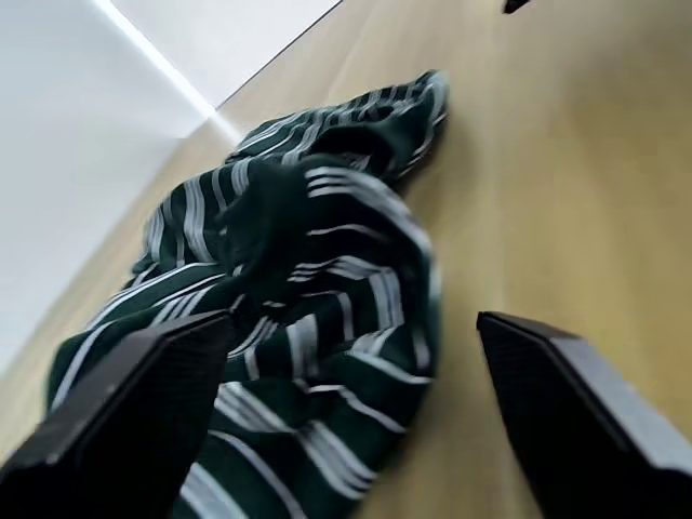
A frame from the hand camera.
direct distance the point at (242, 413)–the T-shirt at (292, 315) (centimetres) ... 4.4
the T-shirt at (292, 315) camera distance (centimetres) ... 14.7
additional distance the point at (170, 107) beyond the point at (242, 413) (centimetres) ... 61.5
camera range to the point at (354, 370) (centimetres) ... 11.3
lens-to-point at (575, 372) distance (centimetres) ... 6.0
